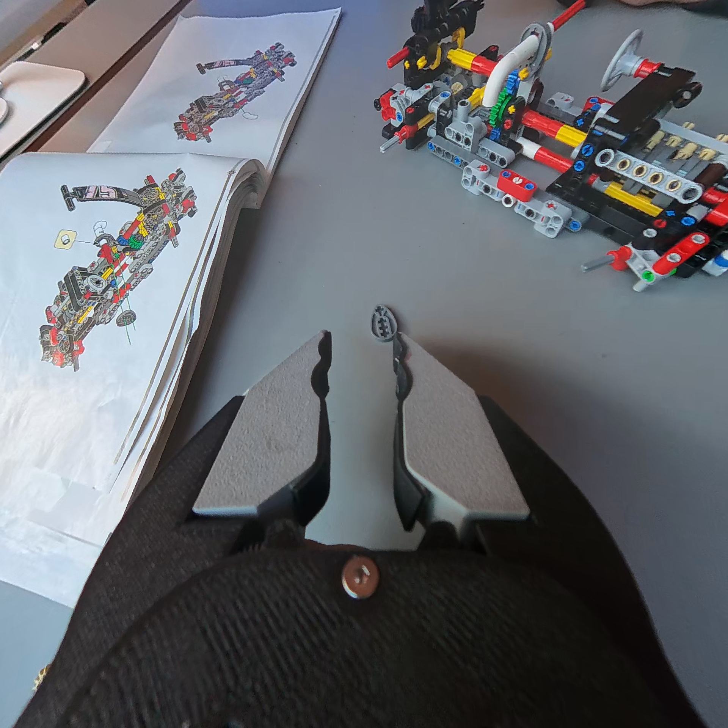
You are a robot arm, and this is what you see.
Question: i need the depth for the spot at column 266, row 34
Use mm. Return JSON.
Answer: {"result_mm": 320}

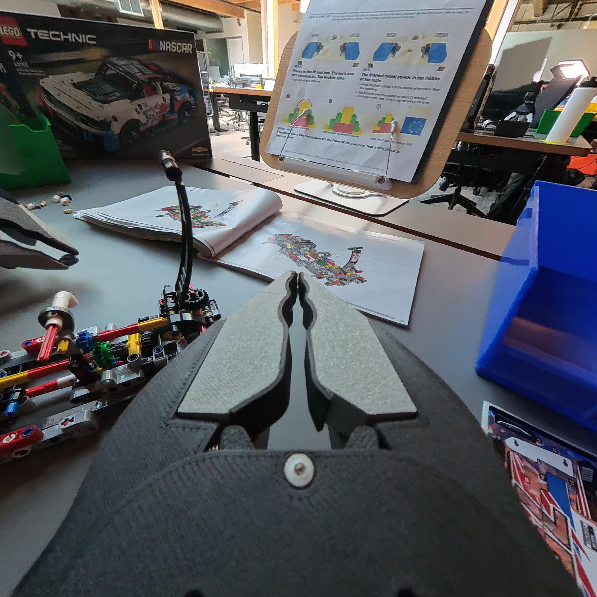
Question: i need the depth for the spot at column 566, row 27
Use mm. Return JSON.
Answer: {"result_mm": 4145}

